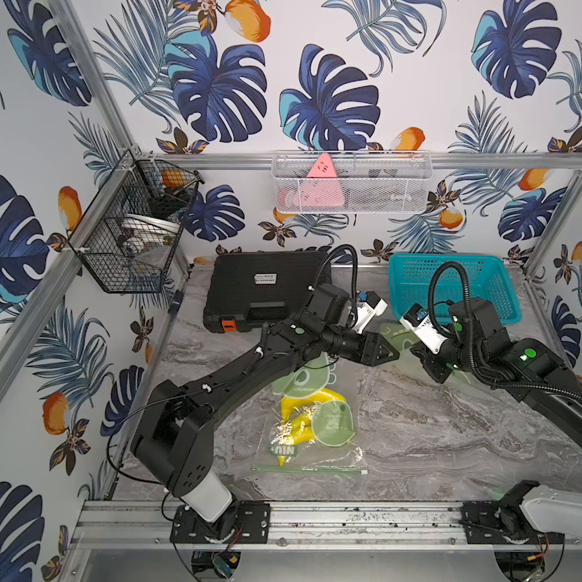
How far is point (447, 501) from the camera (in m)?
0.796
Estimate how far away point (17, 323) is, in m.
0.602
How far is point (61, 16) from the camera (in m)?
0.707
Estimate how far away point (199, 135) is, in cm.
91.8
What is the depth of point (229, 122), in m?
0.889
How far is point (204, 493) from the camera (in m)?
0.574
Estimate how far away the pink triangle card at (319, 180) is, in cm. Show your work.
Endpoints: (319, 154), (319, 207)
Physical size ≈ 13.1 cm
Size in the image = 207 − 154 = 53 px
Focal length ≈ 360 px
Depth = focal length × physical size / size in the image = 360 × 13.1 / 53 = 89.0 cm
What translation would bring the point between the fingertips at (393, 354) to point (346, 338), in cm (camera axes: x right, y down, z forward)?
-10.2, -3.9, -7.3
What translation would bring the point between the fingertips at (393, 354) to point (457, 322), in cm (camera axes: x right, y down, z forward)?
7.2, -7.6, -19.6
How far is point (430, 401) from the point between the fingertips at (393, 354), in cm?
25.1
